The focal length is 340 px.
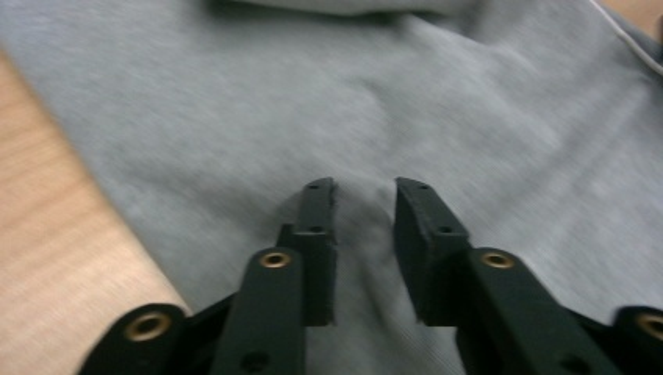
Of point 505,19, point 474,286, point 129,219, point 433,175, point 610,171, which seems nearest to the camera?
point 474,286

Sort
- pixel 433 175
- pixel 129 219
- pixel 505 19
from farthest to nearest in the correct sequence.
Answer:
pixel 505 19
pixel 433 175
pixel 129 219

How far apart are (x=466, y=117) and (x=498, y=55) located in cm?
5.5

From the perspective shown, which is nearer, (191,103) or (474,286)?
(474,286)

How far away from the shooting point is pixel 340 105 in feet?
0.416

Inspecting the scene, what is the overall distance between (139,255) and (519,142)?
0.479 feet

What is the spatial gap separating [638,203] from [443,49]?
10.5cm

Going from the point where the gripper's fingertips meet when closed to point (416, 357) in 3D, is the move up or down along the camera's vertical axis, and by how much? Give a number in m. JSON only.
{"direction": "down", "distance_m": 0.037}

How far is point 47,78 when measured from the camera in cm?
11.7

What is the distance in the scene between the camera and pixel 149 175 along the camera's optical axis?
0.329 feet

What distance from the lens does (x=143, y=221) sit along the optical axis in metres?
0.097

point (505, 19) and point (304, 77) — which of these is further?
point (505, 19)

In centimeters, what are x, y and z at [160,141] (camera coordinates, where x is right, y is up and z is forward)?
(-5.2, 1.4, 10.4)

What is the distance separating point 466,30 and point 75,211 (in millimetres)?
187

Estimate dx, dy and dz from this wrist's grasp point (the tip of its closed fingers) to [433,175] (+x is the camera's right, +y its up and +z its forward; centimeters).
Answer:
(2.6, 1.1, 0.9)

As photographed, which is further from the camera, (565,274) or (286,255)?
(565,274)

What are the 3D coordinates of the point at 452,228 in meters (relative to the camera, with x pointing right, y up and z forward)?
(0.027, -0.009, 0.075)

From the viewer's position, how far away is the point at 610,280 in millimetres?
111

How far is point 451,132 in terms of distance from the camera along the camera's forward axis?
0.135m

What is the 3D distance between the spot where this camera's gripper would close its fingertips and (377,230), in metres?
0.013

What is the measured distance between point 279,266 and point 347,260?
0.109 feet

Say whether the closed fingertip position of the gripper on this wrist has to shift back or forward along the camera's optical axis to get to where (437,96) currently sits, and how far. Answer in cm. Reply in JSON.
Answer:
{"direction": "forward", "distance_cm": 3.2}

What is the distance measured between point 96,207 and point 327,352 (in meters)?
0.093

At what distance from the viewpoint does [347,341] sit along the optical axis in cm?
8.7

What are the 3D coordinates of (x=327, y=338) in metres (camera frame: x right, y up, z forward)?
(-0.001, -0.039, 0.087)

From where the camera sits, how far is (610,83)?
0.570 feet

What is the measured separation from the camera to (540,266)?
4.32 inches
